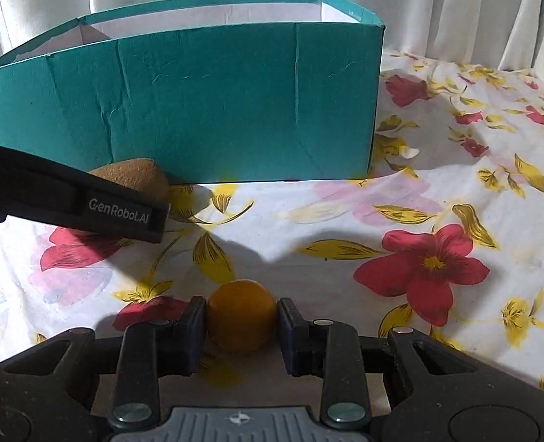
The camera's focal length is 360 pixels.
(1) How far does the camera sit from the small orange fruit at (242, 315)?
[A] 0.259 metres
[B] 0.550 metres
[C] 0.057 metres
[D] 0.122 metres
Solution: D
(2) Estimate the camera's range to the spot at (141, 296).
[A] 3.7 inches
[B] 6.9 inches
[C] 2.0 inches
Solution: B
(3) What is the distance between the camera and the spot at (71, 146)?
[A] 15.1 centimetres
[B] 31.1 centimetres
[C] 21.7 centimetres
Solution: C
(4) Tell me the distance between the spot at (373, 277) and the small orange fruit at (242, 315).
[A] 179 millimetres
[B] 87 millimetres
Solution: B
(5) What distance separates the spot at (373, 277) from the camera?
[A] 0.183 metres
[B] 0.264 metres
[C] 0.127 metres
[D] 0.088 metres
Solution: A
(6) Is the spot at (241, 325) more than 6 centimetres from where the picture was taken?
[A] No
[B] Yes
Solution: B
